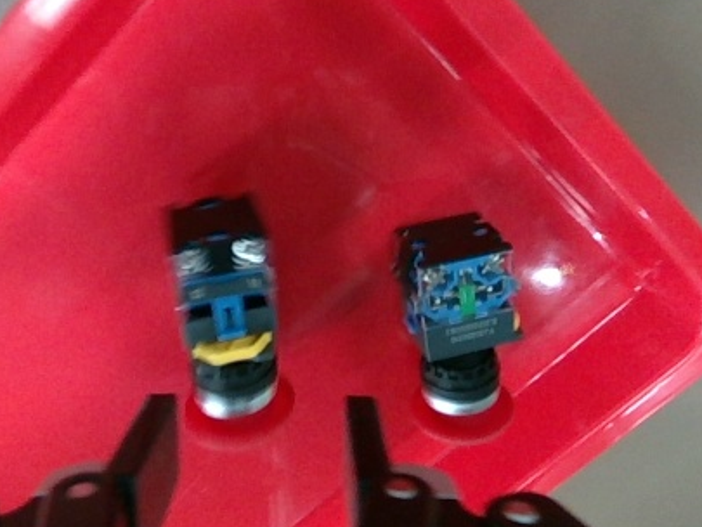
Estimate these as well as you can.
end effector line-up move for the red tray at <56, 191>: left by 69 millimetres / up by 53 millimetres
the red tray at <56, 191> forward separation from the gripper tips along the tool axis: 58 millimetres
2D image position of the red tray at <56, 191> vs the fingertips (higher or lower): higher
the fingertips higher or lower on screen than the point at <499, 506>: higher
